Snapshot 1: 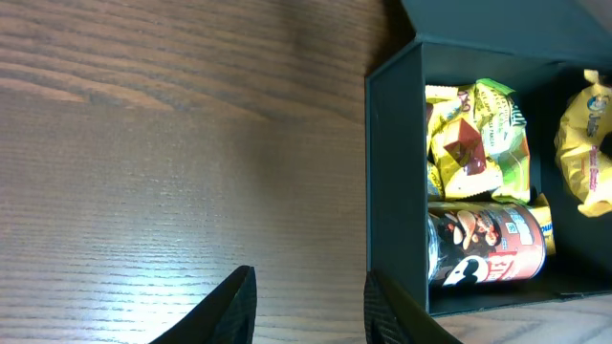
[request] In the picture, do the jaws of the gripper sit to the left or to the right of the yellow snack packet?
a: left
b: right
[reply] a
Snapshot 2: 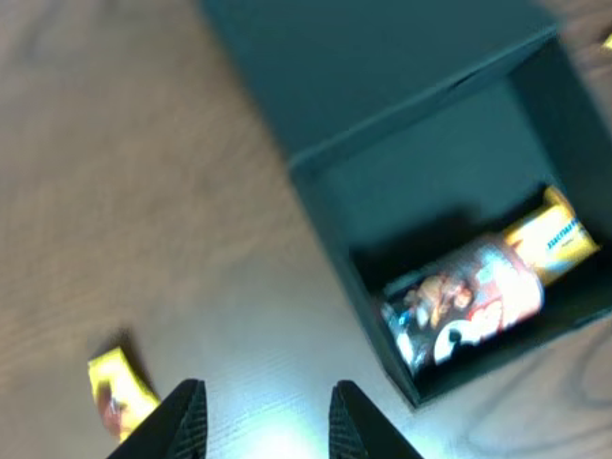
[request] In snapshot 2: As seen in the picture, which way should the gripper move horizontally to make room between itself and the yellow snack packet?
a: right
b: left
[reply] b
